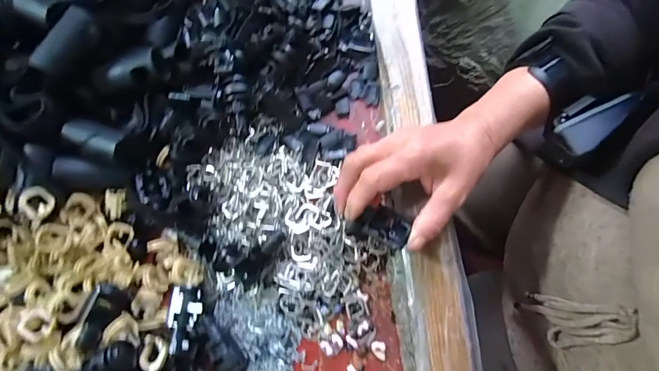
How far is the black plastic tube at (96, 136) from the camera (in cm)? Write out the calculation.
Opposite edges: (61, 127), (116, 145)
Actual size ≈ 5.2 cm
Size in pixels = sqrt((116 - 61)^2 + (145 - 127)^2) = 58 px
Focal length ≈ 360 px
Distance = focal length * actual size / size in pixels = 360 * 5.2 / 58 = 32.3 cm
